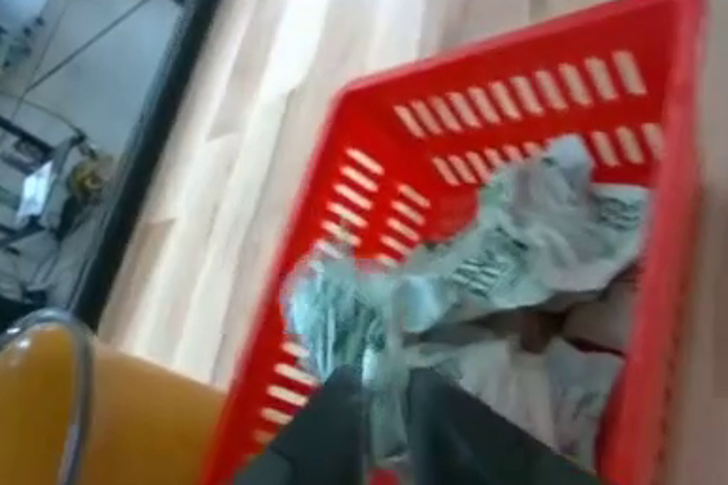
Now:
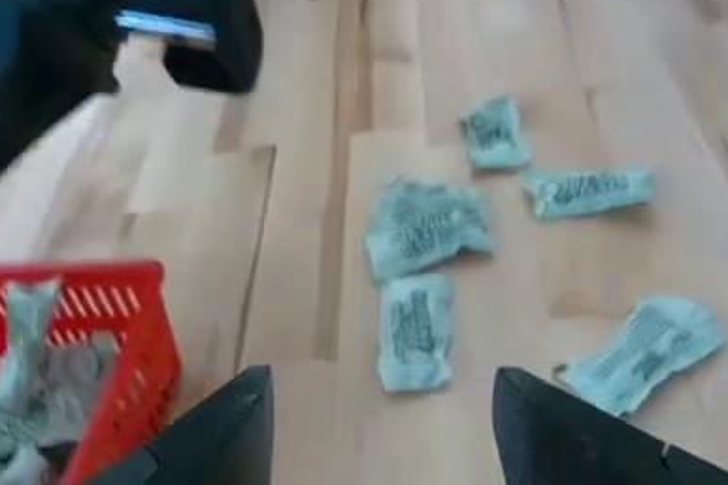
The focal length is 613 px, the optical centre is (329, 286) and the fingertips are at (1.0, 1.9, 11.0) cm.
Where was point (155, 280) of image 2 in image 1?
[687, 14]
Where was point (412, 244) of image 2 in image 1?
out of view
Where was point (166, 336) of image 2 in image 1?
[691, 113]
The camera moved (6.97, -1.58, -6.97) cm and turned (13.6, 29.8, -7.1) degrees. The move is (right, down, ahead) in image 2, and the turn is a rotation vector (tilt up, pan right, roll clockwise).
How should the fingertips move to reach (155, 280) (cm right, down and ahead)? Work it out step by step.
In image 1: (687, 14)
Lens distortion: small
Without the rotation = (687, 14) rotated by (-13.6, -29.8, 7.1) degrees = (340, 220)
Shift in x = 340 − 155 = 185 px
Pixels from centre = 340 − 329 = 11 px
Depth = (focal length × move right − pixels from centre × move ahead) ÷ shift = (613 × 6.97 − 11 × (-6.97)) ÷ 185 = (4272.61 − (-76.67)) ÷ 185 = 4349.28 ÷ 185 = 23.5 cm
Right of the camera = (x − centre x) × depth ÷ focal length = (155 − 329) × 23.5 ÷ 613 = -6.7 cm
Down from the camera = (y − centre y) × depth ÷ focal length = (280 − 286) × 23.5 ÷ 613 = -0.2 cm
From the fingertips = (right, down, depth) − fingertips = (-6.7, -0.2, 23.5) − (1.0, 1.9, 11.0) = (-7.7, -2.1, 12.5) cm
Is that point where the fingertips would close? no
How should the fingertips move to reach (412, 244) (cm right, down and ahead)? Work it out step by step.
In image 1: out of view, so can't triangulate
Depth ≈ 27.9 cm
Right of the camera = (x − centre x) × depth ÷ focal length = (412 − 329) × 27.9 ÷ 613 = 3.8 cm
Down from the camera = (y − centre y) × depth ÷ focal length = (244 − 286) × 27.9 ÷ 613 = -1.9 cm
From the fingertips = (right, down, depth) − fingertips = (3.8, -1.9, 27.9) − (1.0, 1.9, 11.0) = (2.8, -3.8, 16.9) cm
Is that point where the fingertips would close? no
